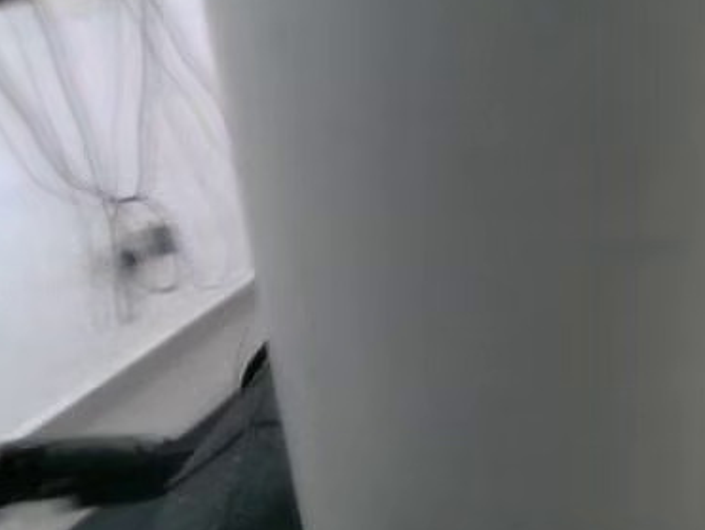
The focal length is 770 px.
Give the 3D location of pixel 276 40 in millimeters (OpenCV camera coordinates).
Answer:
(-5, -15, 53)

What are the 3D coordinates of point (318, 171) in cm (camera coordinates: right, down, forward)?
(-0.2, -0.7, 5.5)

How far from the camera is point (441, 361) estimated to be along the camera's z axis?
0.06 meters

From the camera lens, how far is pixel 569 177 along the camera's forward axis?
51 millimetres

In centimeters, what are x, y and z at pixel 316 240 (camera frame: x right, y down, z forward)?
(-0.3, -0.2, 5.7)

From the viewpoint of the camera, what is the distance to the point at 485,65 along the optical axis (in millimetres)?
49

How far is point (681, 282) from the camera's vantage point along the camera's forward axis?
0.05 meters

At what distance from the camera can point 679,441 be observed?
57mm

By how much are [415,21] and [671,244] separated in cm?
2.3

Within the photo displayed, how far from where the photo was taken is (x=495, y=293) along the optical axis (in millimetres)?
55

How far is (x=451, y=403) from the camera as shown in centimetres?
5.8

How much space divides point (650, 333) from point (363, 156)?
2.4 cm

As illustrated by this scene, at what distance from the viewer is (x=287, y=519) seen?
0.215ft

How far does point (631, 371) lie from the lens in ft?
0.18

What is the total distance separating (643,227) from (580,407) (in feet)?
0.05

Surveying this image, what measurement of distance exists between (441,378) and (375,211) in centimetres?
1.4
